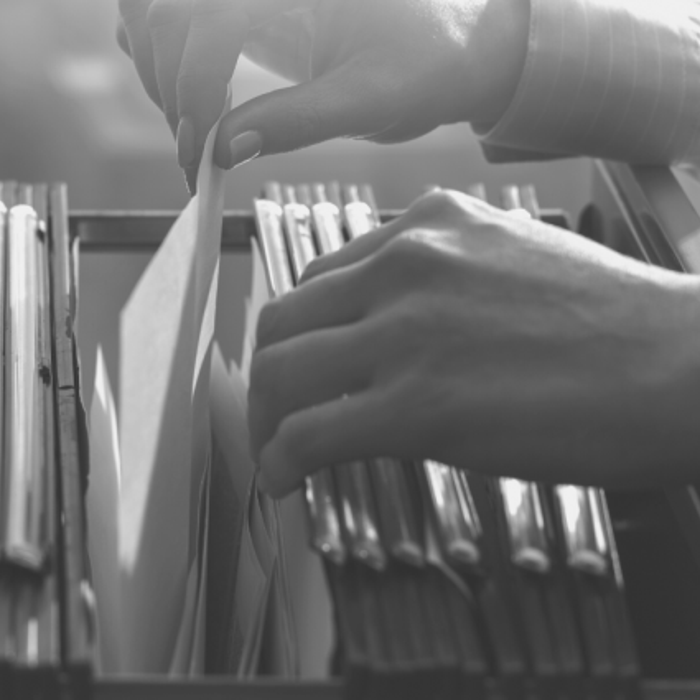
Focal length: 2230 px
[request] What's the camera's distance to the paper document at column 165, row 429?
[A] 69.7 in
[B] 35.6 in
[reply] B
